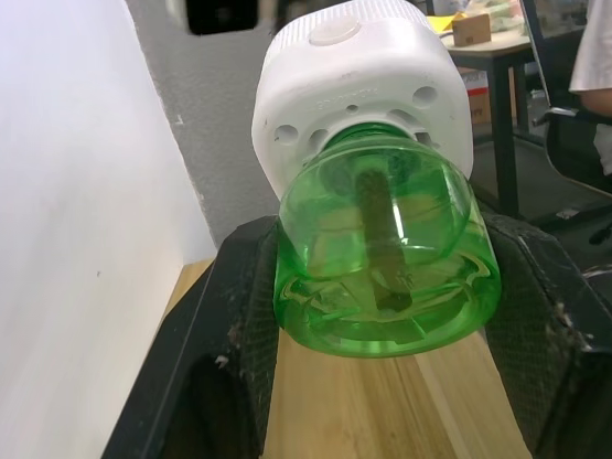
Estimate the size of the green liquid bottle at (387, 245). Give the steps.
True span ~ 5.1 cm
Edges: (387, 125), (387, 355)
Span in the image = 355 - 125 = 230 px
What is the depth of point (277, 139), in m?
0.104
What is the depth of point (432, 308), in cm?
8.1
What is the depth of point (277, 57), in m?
0.111
